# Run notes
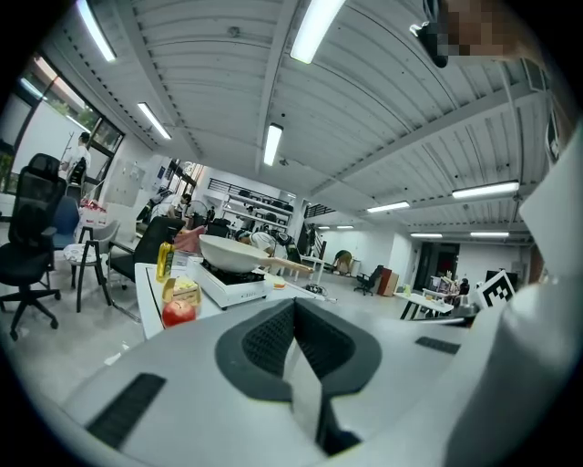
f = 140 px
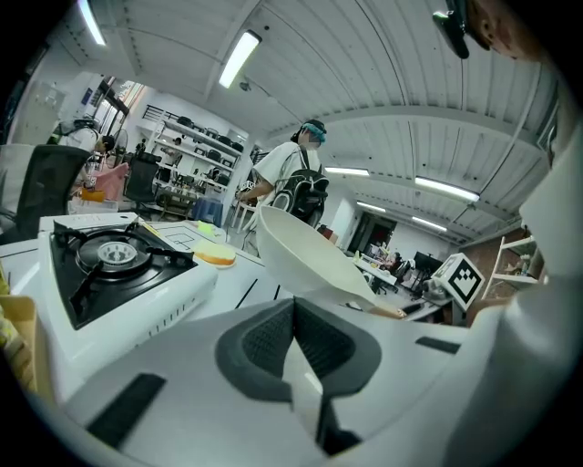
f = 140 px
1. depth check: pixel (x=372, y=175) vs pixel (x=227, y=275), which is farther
pixel (x=372, y=175)
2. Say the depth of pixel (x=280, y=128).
2.91 m
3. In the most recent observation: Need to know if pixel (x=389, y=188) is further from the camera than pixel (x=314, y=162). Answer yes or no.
yes
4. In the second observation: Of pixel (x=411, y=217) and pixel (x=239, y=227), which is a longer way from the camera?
pixel (x=411, y=217)
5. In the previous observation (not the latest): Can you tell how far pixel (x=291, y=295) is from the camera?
0.70 m
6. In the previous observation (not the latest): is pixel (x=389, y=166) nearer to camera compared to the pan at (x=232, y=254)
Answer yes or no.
no
